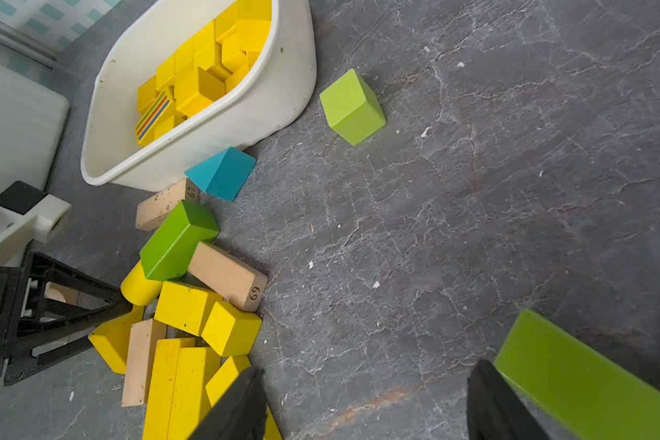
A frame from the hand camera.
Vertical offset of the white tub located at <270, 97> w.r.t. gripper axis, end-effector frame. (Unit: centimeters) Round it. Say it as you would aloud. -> Three centimetres up
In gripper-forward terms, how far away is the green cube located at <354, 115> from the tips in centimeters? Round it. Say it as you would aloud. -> Sixteen centimetres
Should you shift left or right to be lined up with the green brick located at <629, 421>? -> Right
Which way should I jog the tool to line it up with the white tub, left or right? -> Left
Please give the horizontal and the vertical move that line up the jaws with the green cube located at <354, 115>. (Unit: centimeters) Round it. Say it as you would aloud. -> One centimetre to the left, three centimetres up
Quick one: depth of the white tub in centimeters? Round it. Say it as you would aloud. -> Twenty-six centimetres
